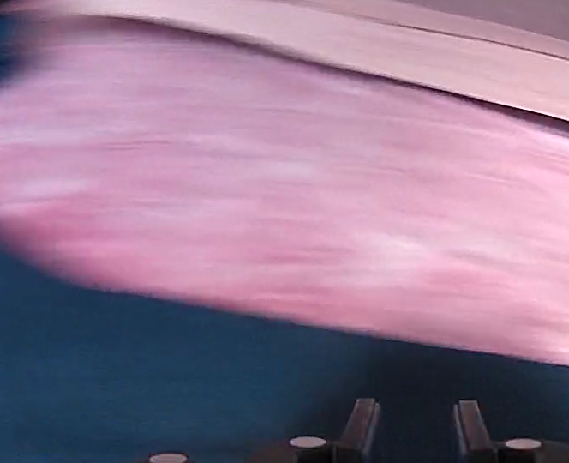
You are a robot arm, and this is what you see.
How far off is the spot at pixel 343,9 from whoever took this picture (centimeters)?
67.5 cm.
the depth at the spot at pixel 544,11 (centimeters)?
70.6 cm.
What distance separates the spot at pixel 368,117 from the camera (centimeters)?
61.6 cm.
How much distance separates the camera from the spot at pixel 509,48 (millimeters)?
669 mm.
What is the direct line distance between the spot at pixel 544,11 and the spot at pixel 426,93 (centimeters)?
18.4 cm.
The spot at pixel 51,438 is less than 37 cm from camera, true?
Yes.
